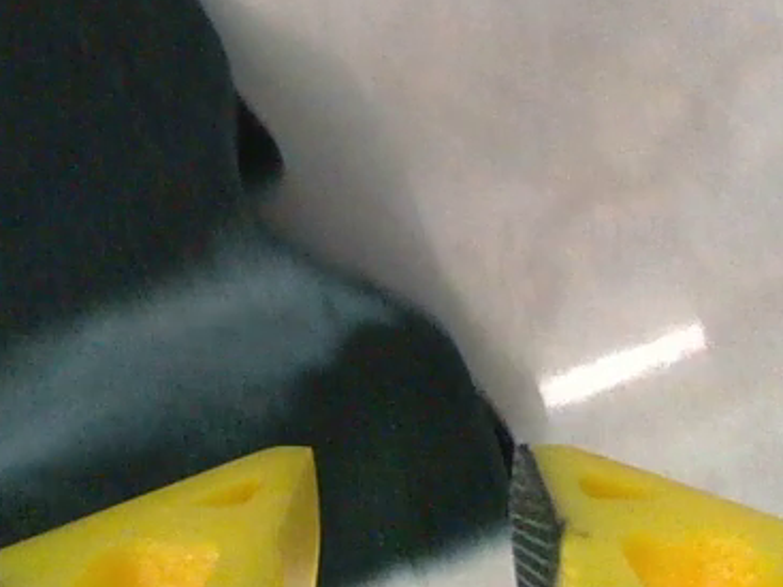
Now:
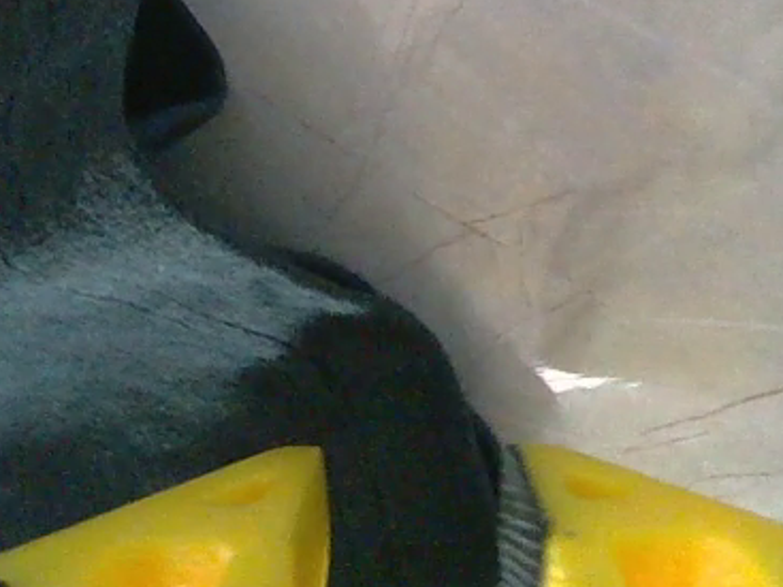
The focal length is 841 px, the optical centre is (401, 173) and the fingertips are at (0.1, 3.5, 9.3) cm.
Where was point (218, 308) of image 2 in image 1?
[287, 326]
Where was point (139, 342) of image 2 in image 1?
[221, 359]
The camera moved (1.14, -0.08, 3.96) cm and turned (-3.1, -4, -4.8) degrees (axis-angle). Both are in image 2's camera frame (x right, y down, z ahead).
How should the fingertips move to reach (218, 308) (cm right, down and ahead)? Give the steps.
Match in image 1: (287, 326)
Lens distortion: small
Corrected for the turn = (287, 326) rotated by (3.1, 4, 4.8) degrees = (337, 271)
Shift in x = 337 - 218 = 119 px
Pixels from centre = 337 - 401 = -64 px
Depth = (focal length * move right - pixels from centre * move ahead) / shift = (841 * 1.14 - (-64) * 3.96) / 119 = (958.74 - (-253.44)) / 119 = 1212.18 / 119 = 10.2 cm
Right of the camera = (x - centre x) * depth / focal length = (218 - 401) * 10.2 / 841 = -2.2 cm
Down from the camera = (y - centre y) * depth / focal length = (308 - 173) * 10.2 / 841 = 1.6 cm
Offset = (right, down, depth) - fingertips = (-2.2, 1.6, 10.2) - (0.1, 3.5, 9.3) = (-2.3, -1.9, 0.9) cm
Between the fingers? no
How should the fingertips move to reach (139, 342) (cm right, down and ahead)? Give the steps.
Match in image 1: (221, 359)
Lens distortion: small
Corrected for the turn = (221, 359) rotated by (3.1, 4, 4.8) degrees = (270, 297)
Shift in x = 270 - 139 = 131 px
Pixels from centre = 270 - 401 = -131 px
Depth = (focal length * move right - pixels from centre * move ahead) / shift = (841 * 1.14 - (-131) * 3.96) / 131 = (958.74 - (-518.76)) / 131 = 1477.5 / 131 = 11.3 cm
Right of the camera = (x - centre x) * depth / focal length = (139 - 401) * 11.3 / 841 = -3.5 cm
Down from the camera = (y - centre y) * depth / focal length = (342 - 173) * 11.3 / 841 = 2.3 cm
Offset = (right, down, depth) - fingertips = (-3.5, 2.3, 11.3) - (0.1, 3.5, 9.3) = (-3.6, -1.2, 2.0) cm
Between the fingers? no
